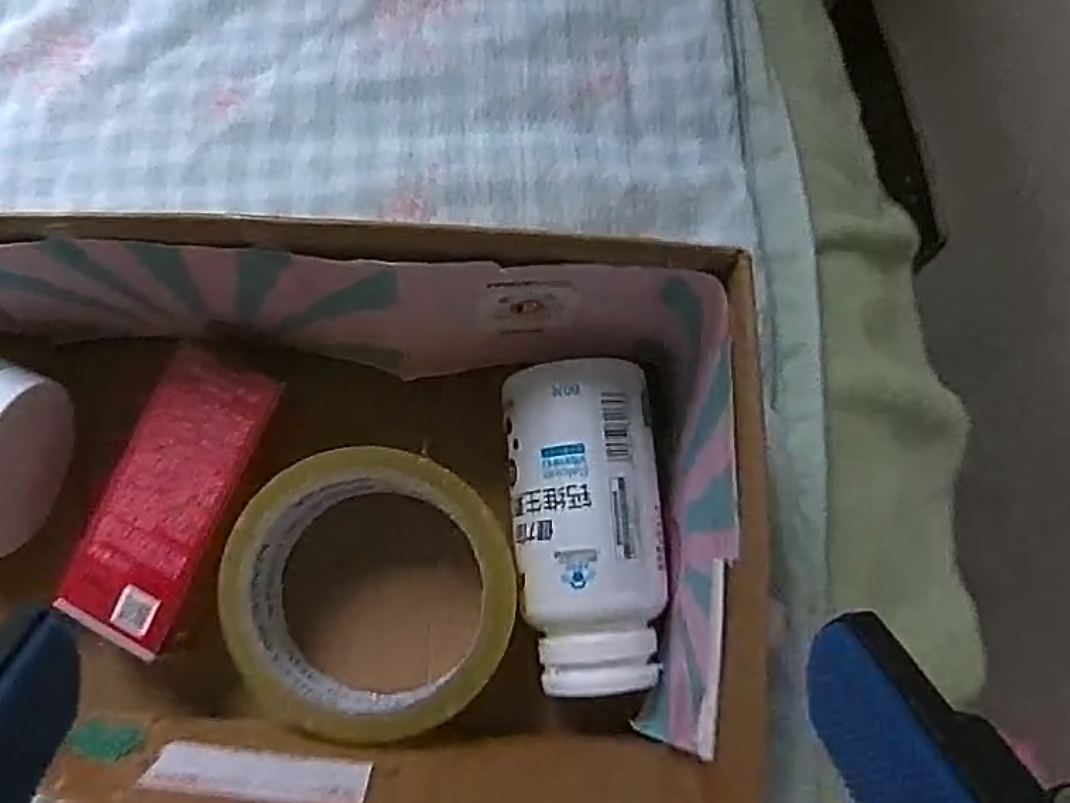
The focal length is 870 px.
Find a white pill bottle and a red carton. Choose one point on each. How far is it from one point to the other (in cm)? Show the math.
White pill bottle: pixel (585, 527), depth ≈ 25.6 cm
Red carton: pixel (171, 503), depth ≈ 27.2 cm
Difference across the image ≈ 13.1 cm
Depth difference = 27.2 - 25.6 = 1.6 cm
Total distance = sqrt(difference across the image^2 + depth difference^2) = sqrt(13.1^2 + 1.6^2) = 13.2 cm
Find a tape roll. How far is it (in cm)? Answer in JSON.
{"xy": [370, 594], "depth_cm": 30.0}
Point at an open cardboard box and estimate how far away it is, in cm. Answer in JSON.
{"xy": [410, 799], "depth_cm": 22.1}
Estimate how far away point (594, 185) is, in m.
0.334
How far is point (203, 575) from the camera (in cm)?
27.6
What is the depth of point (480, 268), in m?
0.240
